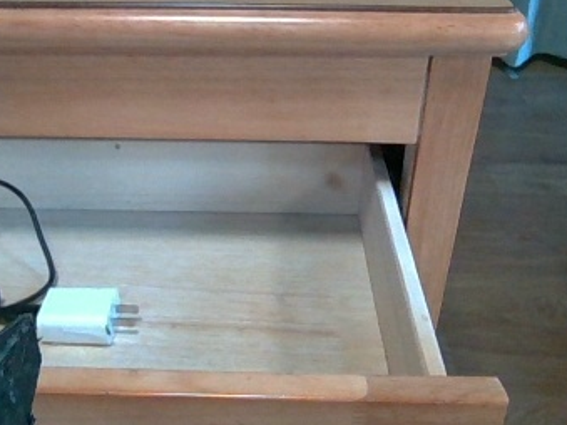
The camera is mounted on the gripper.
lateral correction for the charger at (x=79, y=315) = Left
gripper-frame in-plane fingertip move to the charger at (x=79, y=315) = Left 0.11 meters / down 0.21 meters
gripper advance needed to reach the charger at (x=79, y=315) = 0.24 meters
